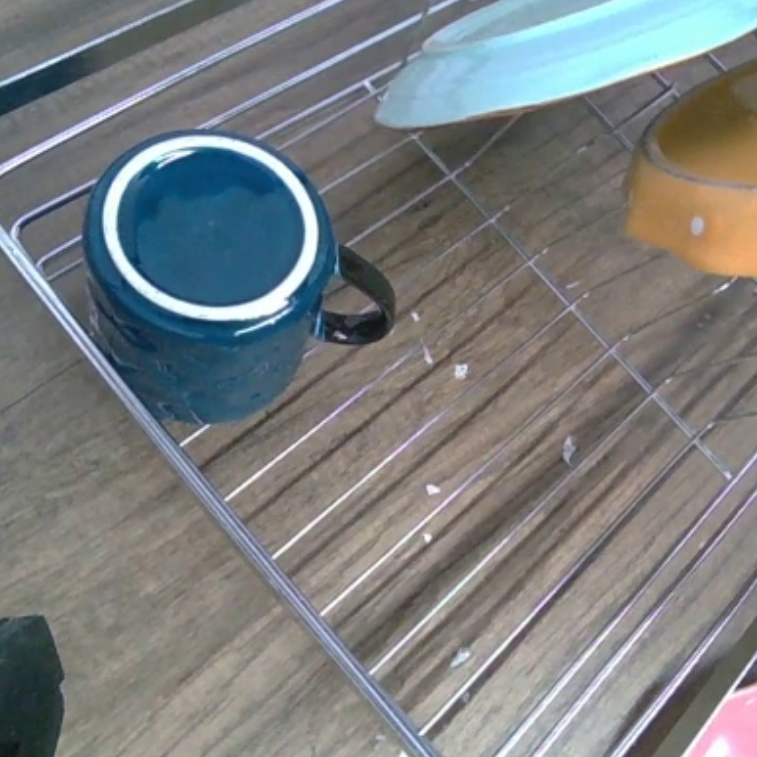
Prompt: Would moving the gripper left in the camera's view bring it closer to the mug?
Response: yes

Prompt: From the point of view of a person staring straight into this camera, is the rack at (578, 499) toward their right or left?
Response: left

